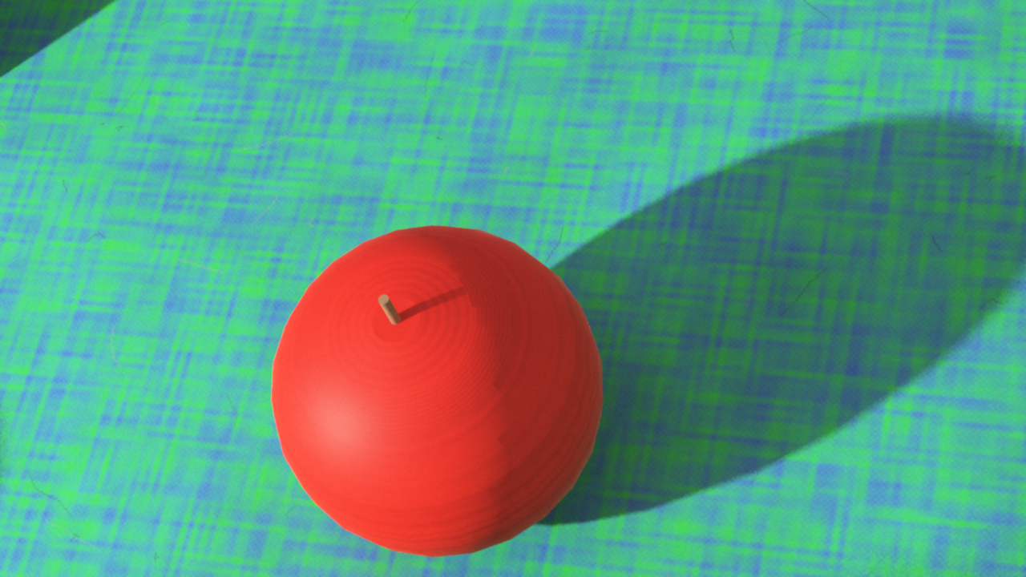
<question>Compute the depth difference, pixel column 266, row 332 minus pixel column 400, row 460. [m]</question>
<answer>0.102 m.</answer>
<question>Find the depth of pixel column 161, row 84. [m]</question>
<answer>0.668 m.</answer>
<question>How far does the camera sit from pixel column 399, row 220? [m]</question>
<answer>0.625 m.</answer>
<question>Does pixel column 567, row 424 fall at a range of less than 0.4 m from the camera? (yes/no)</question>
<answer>No.</answer>
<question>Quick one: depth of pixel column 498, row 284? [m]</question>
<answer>0.527 m.</answer>
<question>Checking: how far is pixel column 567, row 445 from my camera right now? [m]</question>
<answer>0.530 m.</answer>
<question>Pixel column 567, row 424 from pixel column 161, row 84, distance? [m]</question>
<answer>0.205 m.</answer>
